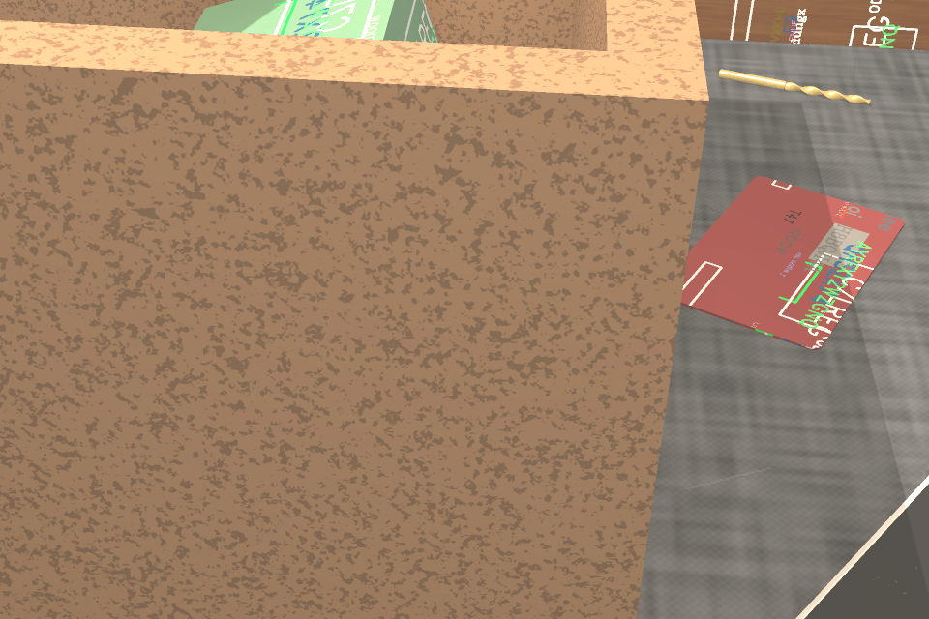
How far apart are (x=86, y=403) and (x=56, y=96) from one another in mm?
52

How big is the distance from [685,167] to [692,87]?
0.010 meters

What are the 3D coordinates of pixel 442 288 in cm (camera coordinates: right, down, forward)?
(-0.3, -0.3, 18.8)

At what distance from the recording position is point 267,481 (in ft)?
0.697

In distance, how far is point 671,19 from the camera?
0.615 feet

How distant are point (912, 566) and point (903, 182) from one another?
198mm

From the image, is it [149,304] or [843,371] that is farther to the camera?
[843,371]

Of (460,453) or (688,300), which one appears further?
(688,300)

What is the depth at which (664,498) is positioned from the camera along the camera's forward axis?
355mm

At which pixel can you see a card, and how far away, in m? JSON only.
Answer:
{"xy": [786, 261], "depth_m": 0.443}

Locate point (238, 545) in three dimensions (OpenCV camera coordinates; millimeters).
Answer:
(-37, 38, 221)

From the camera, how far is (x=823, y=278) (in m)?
0.436

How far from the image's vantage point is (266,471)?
211 millimetres

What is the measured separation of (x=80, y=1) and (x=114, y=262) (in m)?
0.274

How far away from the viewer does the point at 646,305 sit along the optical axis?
18.7 centimetres

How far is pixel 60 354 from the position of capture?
200mm

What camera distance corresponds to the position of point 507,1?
1.399ft

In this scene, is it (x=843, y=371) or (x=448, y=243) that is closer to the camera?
(x=448, y=243)
